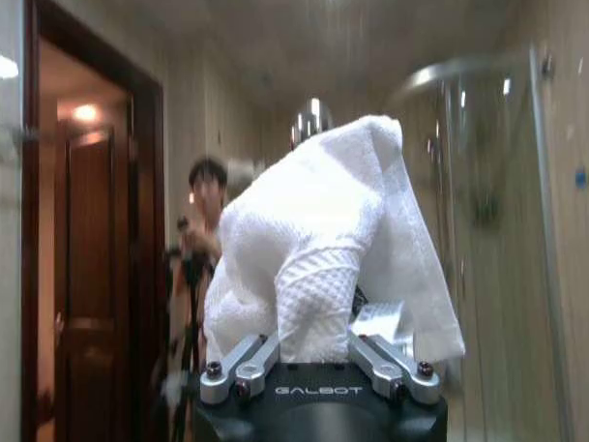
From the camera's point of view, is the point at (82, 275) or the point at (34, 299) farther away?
The point at (82, 275).
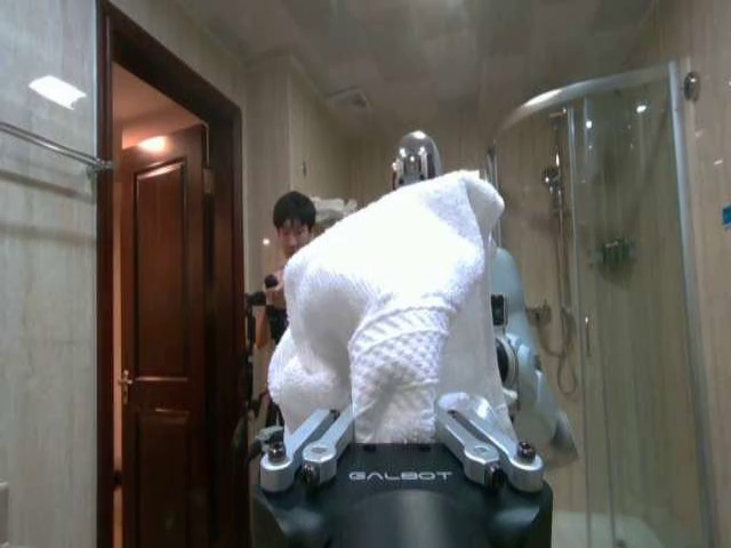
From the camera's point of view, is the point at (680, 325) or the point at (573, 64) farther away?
The point at (573, 64).
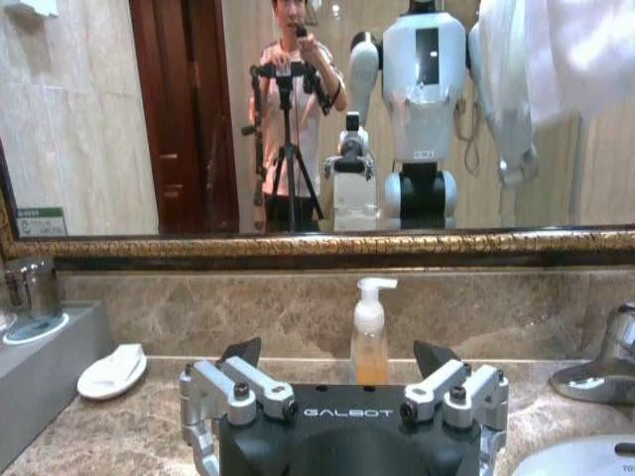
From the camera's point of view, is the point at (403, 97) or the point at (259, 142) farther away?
The point at (259, 142).
